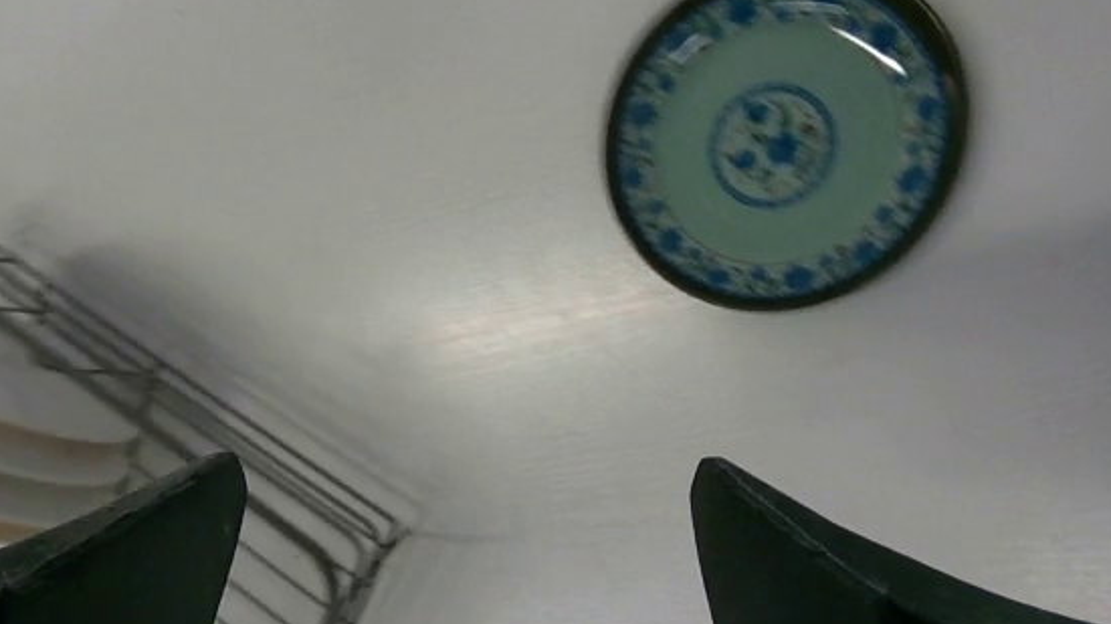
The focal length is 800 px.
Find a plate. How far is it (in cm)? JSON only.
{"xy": [788, 124], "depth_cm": 34.7}
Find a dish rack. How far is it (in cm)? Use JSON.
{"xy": [318, 540], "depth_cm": 49.1}
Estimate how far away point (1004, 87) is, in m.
0.316
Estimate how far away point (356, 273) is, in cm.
45.5
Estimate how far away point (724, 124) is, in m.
0.358
